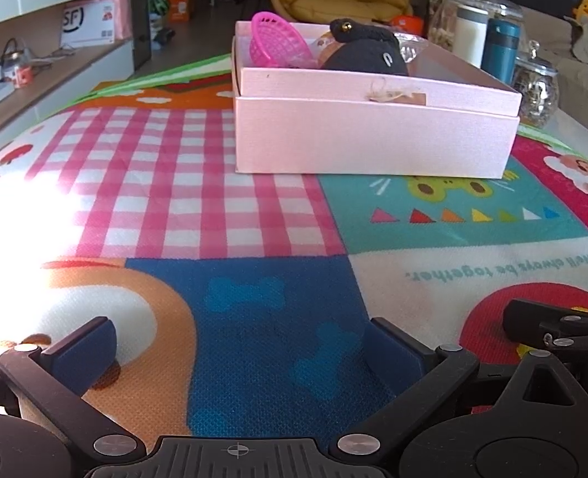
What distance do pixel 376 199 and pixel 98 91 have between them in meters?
0.324

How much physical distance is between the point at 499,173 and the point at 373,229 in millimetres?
133

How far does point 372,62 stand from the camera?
25.1 centimetres

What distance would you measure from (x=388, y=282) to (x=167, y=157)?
0.544 ft

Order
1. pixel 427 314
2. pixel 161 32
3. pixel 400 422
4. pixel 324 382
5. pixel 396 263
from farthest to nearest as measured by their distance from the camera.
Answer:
pixel 161 32 > pixel 396 263 > pixel 427 314 > pixel 324 382 > pixel 400 422

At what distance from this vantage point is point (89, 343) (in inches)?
4.58

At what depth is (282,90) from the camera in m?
0.226

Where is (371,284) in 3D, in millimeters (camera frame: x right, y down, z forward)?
(36, 21, 188)

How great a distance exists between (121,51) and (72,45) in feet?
0.915

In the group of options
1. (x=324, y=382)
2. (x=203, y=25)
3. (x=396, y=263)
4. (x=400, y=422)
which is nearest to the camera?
(x=400, y=422)

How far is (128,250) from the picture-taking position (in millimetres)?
188

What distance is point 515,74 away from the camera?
2.337 feet

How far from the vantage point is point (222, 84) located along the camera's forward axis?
399 millimetres

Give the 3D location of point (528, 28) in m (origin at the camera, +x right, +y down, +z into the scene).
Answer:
(1.367, -1.140, 1.836)

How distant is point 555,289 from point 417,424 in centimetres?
17.4

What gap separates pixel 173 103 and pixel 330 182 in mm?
182

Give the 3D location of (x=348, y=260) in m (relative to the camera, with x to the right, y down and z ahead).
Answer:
(0.026, 0.010, 0.200)

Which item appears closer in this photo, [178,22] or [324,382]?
[324,382]

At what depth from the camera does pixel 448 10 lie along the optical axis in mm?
880

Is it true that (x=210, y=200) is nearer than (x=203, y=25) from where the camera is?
Yes

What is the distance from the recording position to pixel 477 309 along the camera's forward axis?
180mm

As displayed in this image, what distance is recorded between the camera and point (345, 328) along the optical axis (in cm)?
16.6
